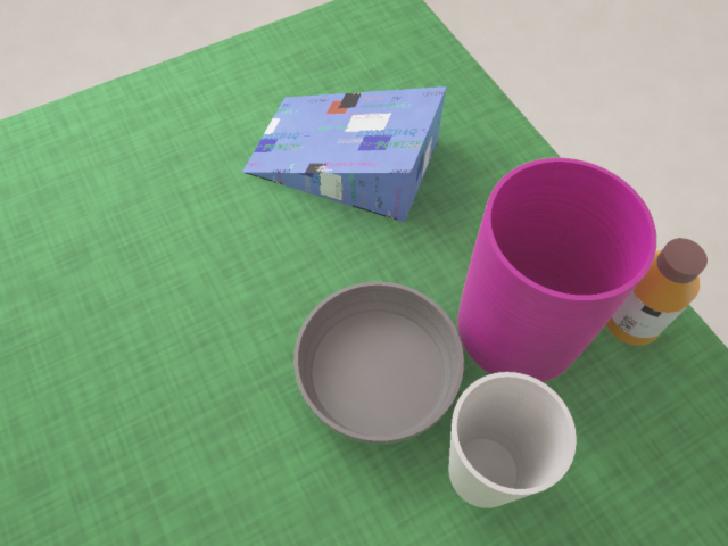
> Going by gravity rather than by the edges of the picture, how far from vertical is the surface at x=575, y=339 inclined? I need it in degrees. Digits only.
1
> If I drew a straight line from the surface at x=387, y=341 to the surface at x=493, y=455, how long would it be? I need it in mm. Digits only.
119
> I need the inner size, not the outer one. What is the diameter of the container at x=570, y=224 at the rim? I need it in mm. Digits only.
101
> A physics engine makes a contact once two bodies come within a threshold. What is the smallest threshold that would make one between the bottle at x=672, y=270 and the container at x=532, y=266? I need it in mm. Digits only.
19
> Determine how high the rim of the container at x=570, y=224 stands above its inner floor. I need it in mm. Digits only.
143
